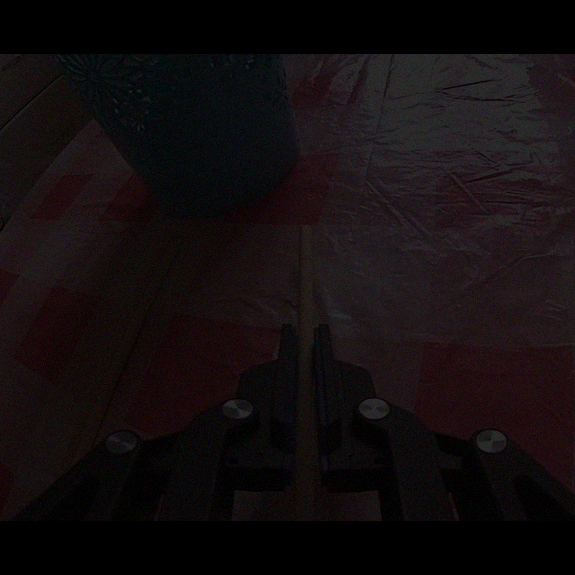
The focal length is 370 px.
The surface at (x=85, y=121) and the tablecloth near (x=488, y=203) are 140.3 centimetres apart.
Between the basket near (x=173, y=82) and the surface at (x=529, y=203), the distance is 16.4 centimetres.
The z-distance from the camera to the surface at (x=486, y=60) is 21.5 centimetres.
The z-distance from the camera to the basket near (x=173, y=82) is 13.1 centimetres.
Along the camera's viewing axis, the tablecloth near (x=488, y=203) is 14.7 centimetres out.
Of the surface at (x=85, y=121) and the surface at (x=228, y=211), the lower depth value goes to the surface at (x=228, y=211).
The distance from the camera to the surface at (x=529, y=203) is 13.8 centimetres.
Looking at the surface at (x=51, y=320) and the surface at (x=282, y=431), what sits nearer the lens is the surface at (x=282, y=431).
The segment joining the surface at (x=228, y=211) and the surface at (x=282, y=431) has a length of 14.2 centimetres.
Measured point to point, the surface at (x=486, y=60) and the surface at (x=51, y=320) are 35.1 centimetres apart.
